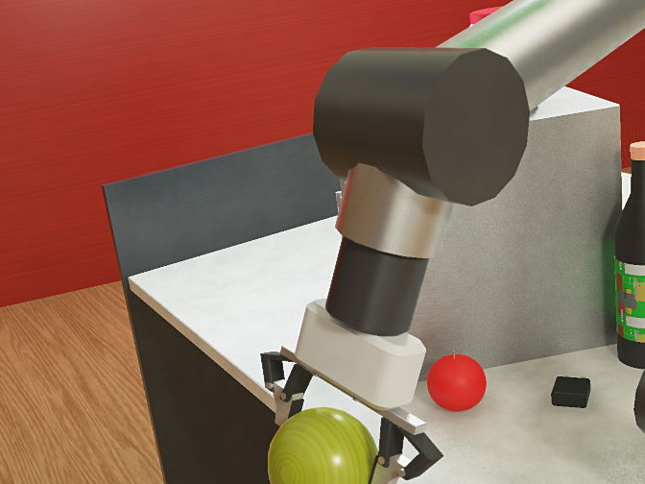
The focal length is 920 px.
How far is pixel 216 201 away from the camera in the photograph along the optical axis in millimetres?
1942

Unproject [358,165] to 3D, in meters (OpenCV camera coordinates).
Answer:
(0.020, -0.042, 0.513)

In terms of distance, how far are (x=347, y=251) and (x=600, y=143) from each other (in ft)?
2.65

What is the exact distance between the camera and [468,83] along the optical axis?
1.565 feet

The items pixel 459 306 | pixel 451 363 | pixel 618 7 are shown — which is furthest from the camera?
pixel 459 306

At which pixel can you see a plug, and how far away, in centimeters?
[571, 392], 118.0 centimeters

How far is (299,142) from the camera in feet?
6.59

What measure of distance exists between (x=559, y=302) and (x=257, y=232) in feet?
2.81

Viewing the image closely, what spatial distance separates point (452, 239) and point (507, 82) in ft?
2.46

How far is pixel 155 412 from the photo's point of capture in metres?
1.98

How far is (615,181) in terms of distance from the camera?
4.130 feet

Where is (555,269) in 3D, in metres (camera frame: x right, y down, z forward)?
(0.321, 0.038, 1.283)

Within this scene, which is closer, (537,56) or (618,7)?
(537,56)

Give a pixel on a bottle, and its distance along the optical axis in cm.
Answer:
(644, 266), 120.7 cm

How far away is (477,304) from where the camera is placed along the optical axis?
50.41 inches

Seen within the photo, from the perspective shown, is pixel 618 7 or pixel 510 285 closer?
pixel 618 7

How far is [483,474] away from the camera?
1.07 meters

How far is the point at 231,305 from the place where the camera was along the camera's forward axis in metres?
1.66

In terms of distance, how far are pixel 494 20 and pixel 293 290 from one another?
117.6cm
